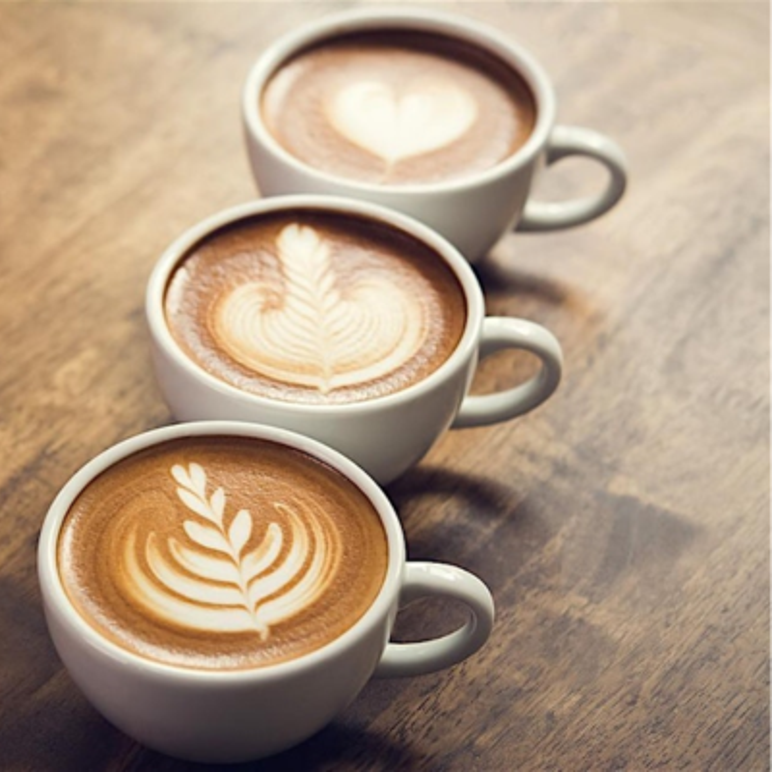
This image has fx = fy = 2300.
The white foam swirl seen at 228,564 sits 62.9 cm from the camera.
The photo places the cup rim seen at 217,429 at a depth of 66.2 cm.
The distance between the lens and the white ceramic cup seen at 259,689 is 59.1 cm.
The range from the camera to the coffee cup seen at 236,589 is 62.3 cm.
